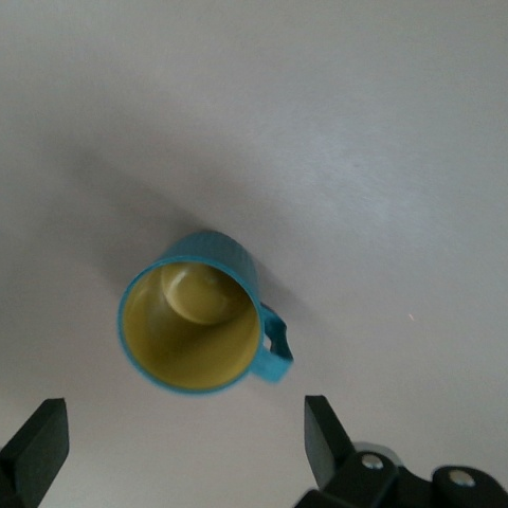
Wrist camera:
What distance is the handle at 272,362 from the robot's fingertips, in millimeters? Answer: 100 millimeters
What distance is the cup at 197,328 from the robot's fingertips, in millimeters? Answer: 151 millimeters
